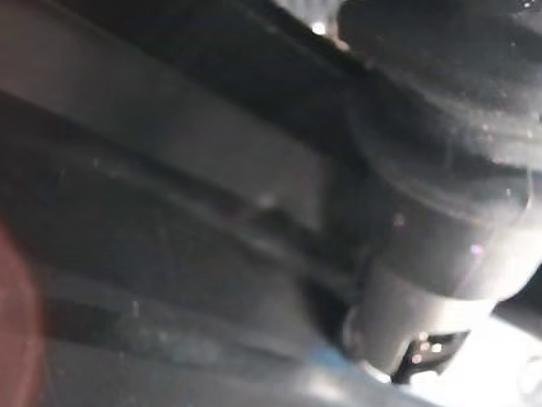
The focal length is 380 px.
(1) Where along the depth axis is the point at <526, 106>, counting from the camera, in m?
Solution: 0.056 m
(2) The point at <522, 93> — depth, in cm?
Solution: 5.5 cm
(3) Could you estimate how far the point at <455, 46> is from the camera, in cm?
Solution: 5.9 cm
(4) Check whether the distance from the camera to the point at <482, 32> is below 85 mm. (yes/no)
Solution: Yes
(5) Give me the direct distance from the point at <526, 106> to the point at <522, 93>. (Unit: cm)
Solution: 0.2 cm
